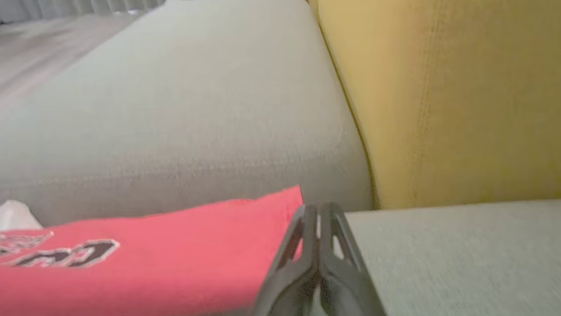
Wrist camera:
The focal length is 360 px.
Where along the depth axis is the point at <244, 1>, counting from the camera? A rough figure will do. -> Approximately 1178 mm
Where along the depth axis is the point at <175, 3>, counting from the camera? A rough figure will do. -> Approximately 1235 mm
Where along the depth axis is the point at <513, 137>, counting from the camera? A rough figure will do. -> Approximately 320 mm
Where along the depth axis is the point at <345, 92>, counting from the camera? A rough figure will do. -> Approximately 622 mm
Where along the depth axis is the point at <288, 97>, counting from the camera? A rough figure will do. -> Approximately 521 mm
